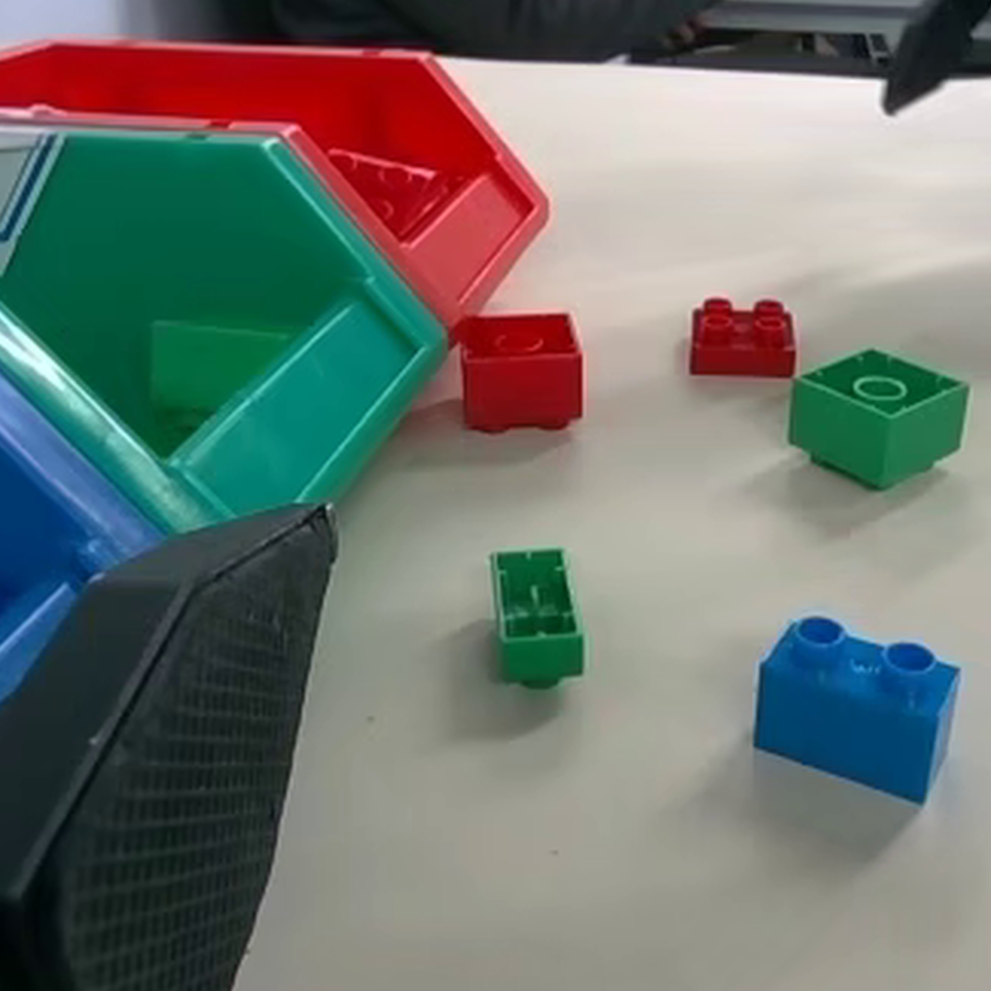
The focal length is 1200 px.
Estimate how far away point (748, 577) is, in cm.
27.2
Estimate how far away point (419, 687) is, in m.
0.235
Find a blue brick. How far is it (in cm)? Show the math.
Pixel: (855, 708)
Opposite edges: (760, 671), (948, 734)
Size in the image = sqrt((948 - 760)^2 + (734 - 671)^2) = 198 px
Real size: about 3.4 cm
Distance from the camera = focal length * real size / size in the image = 1200 * 3.4 / 198 = 20.6 cm
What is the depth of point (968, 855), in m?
0.198
